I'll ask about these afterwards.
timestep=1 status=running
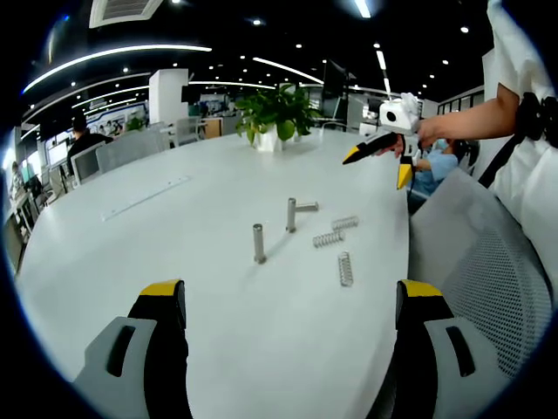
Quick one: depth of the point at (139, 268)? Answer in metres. 0.198 m
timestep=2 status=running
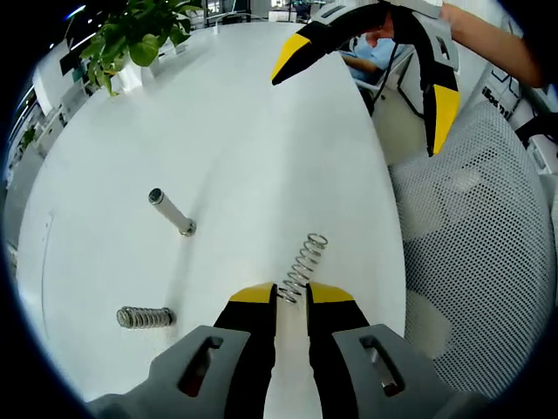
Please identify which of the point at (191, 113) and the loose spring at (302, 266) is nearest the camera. the loose spring at (302, 266)
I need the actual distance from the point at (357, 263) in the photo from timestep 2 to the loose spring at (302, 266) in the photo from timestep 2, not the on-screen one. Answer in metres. 0.047 m
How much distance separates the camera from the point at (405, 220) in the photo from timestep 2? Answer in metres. 0.176 m
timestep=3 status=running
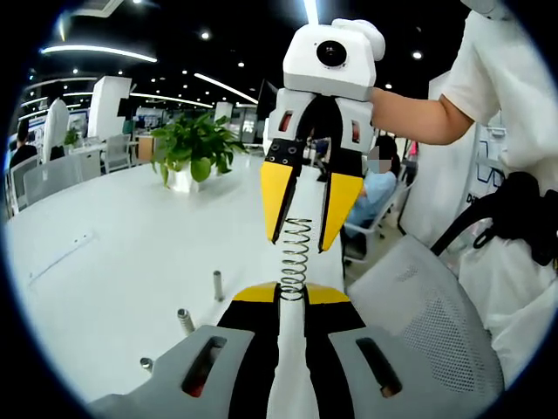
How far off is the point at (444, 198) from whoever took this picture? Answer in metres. 1.771 m
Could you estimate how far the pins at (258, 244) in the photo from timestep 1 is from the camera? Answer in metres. 0.224 m
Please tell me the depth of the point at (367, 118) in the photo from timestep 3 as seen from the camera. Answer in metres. 0.126 m
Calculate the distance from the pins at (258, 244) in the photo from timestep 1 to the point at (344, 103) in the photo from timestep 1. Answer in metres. 2.086 m
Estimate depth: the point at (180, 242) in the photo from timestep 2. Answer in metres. 0.139 m
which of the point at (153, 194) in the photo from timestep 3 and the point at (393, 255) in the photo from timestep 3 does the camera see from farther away the point at (153, 194) in the photo from timestep 3
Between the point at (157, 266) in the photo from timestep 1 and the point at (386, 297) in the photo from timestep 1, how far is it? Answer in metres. 0.317 m
